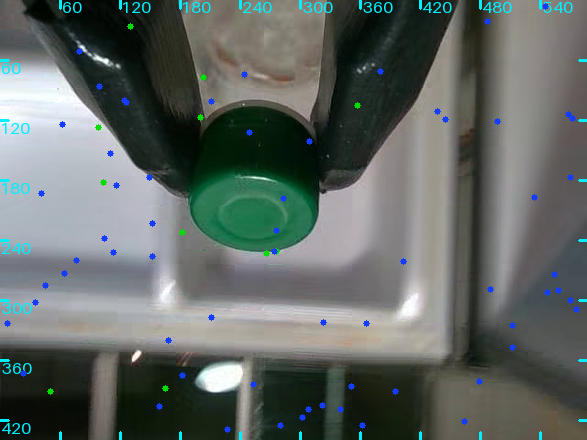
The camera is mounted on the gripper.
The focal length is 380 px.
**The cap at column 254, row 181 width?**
1 inch

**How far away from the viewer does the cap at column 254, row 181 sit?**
3 inches

